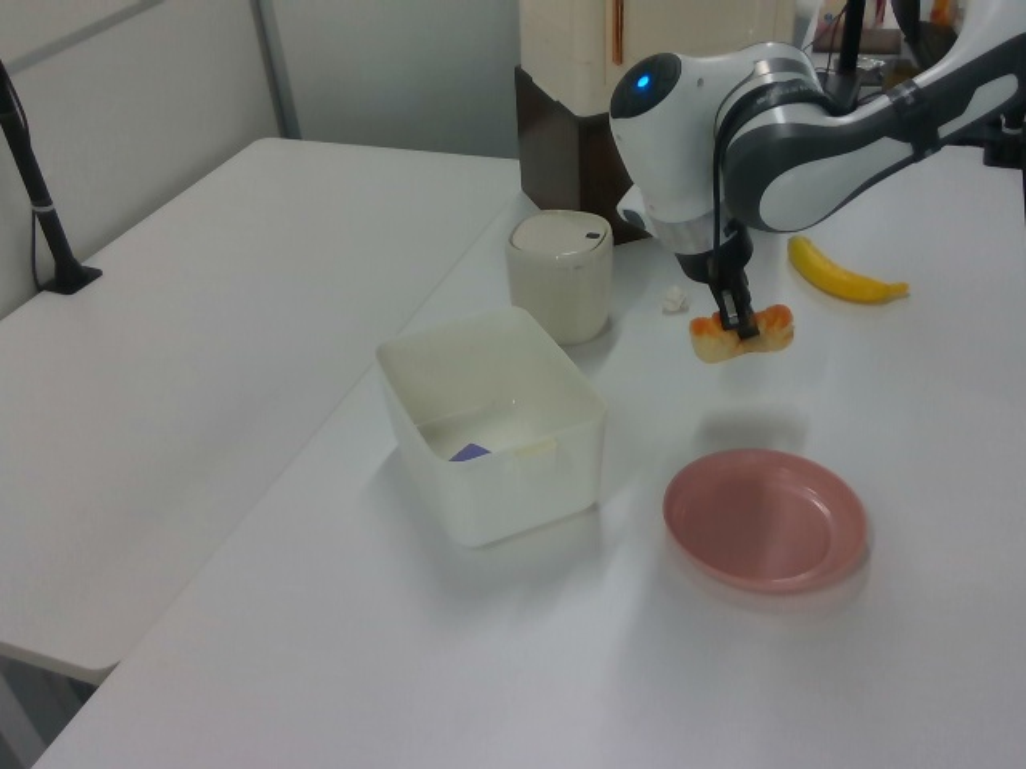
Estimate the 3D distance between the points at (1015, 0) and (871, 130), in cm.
13.7
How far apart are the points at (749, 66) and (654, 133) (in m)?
0.097
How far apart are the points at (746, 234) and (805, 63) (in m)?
0.179
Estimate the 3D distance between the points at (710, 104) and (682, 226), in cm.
11.8
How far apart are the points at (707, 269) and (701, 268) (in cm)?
0.7
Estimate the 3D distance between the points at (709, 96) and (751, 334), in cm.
32.1
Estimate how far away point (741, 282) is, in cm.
99.8
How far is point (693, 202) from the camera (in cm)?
88.3
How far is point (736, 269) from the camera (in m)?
0.963
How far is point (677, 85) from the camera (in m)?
0.806
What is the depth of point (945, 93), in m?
0.735
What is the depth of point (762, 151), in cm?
76.4
